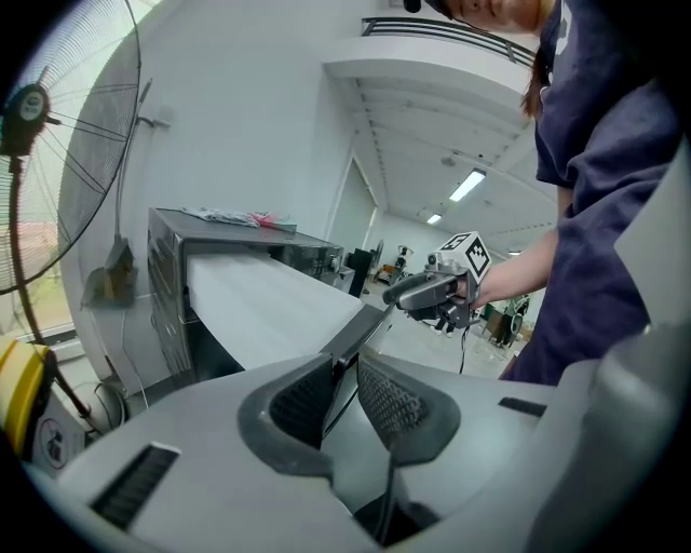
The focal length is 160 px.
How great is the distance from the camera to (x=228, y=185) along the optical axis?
2.724 feet

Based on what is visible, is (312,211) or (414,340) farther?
(414,340)

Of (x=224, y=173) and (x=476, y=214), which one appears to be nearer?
(x=224, y=173)

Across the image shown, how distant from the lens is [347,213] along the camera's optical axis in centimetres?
319.2

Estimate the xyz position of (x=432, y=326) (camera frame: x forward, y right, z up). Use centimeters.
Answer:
(332.1, 199.4, -121.2)

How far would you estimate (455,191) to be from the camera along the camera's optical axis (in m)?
2.625

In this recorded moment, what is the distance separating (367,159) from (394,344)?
3383 mm

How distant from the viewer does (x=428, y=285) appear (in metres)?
0.240

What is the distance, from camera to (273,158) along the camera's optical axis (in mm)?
1063

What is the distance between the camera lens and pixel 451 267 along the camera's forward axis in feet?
0.844

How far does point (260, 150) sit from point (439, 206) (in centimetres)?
508.5

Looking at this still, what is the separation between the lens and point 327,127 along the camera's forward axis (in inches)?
57.73

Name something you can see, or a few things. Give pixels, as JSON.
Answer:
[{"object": "drawer", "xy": [269, 309]}]

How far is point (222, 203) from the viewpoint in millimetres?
846

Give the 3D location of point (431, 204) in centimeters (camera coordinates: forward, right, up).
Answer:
(453.1, 272.9, 213.8)

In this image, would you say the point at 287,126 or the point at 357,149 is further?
the point at 357,149

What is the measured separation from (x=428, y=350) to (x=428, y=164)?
135.03 inches

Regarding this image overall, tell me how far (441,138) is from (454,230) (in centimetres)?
396.7
